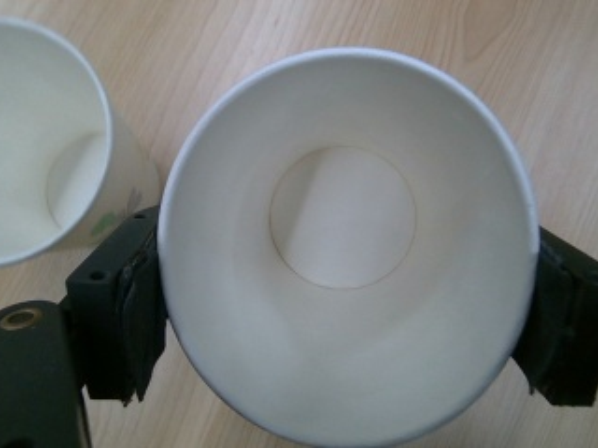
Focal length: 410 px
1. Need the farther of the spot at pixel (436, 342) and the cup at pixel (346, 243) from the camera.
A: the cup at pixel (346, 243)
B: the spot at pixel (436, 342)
A
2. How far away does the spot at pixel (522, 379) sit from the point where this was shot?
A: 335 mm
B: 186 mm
B
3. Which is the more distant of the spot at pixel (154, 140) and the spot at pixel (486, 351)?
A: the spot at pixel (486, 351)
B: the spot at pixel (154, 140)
B
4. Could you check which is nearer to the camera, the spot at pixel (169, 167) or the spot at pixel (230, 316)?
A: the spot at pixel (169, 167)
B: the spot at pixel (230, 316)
B
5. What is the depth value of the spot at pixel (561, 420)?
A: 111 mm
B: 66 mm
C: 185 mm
C
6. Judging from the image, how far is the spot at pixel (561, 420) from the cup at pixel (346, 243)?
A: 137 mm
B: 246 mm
A
